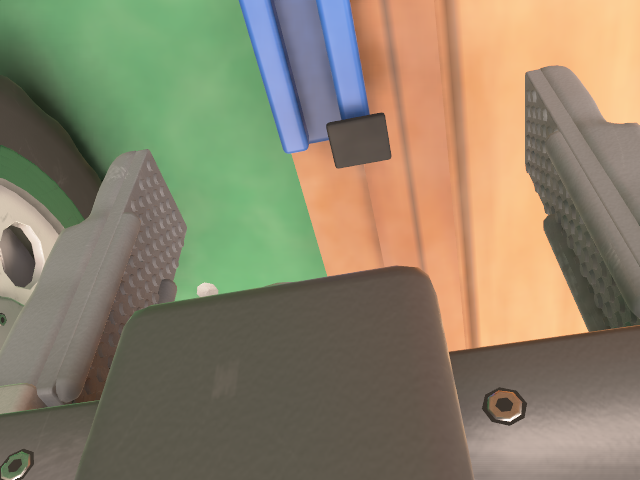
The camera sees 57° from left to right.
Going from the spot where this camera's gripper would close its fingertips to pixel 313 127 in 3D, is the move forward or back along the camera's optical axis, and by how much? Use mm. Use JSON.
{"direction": "forward", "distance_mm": 44}

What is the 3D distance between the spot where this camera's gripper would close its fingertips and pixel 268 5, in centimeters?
5.0

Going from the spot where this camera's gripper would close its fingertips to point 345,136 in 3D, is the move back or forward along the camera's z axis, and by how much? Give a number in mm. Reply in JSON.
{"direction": "forward", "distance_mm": 24}

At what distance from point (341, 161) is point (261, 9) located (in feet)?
0.165

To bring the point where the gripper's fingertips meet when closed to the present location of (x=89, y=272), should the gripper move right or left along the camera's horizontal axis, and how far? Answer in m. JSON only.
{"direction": "left", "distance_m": 0.052}

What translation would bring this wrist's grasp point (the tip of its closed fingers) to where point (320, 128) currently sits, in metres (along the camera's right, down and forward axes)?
(-0.005, -0.016, 0.045)

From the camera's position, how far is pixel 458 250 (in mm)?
246

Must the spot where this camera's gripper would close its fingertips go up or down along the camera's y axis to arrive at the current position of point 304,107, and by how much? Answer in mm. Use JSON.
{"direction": "up", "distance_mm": 22}

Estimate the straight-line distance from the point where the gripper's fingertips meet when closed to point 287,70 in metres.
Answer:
0.041

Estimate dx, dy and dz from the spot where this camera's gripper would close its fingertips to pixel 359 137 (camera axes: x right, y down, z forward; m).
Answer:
(0.007, -0.009, 0.024)

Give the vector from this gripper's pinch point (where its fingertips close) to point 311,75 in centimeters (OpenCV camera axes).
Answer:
(-0.8, -3.0, 3.2)

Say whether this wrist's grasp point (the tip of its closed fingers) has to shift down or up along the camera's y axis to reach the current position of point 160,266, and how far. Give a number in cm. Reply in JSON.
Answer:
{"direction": "down", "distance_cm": 2.9}

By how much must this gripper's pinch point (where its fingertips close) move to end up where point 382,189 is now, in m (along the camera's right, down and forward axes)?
(0.018, 0.003, 0.065)

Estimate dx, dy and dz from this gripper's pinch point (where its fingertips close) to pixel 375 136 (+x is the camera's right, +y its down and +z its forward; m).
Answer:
(0.012, -0.009, 0.024)

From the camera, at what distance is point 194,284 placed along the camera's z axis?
19.08 inches

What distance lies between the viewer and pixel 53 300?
0.114 m

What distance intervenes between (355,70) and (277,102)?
0.029 metres

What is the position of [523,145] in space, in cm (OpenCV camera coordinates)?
(7.3, -3.4, 21.3)

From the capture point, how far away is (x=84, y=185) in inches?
14.86

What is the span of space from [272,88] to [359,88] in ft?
0.091
